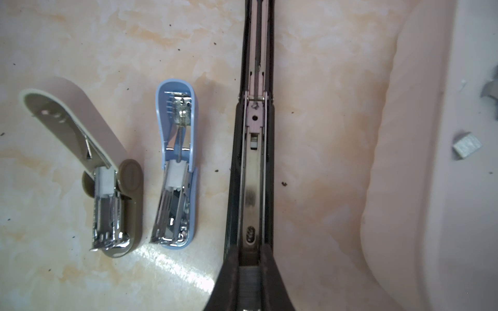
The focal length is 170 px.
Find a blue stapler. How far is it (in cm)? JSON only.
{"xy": [177, 109], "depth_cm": 12.7}
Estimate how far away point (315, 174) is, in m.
0.138
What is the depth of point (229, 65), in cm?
15.7
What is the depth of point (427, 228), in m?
0.070
